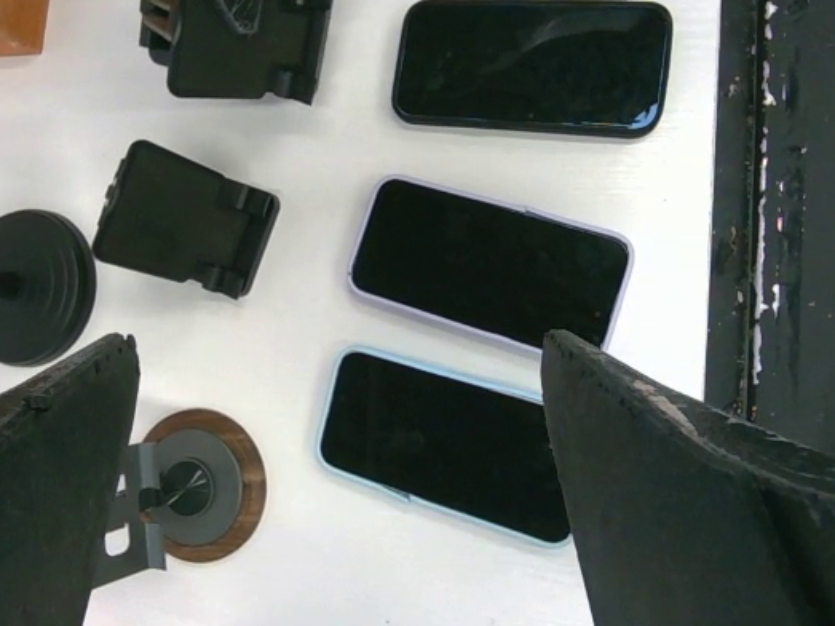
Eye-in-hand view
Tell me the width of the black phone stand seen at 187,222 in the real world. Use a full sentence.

The width of the black phone stand seen at 187,222 is 6.9 cm.

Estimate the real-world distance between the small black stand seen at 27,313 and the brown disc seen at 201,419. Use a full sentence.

The distance separating the small black stand seen at 27,313 and the brown disc seen at 201,419 is roughly 14.9 cm.

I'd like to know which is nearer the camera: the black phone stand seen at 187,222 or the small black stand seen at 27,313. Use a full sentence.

For the black phone stand seen at 187,222 versus the small black stand seen at 27,313, closer to the camera is the black phone stand.

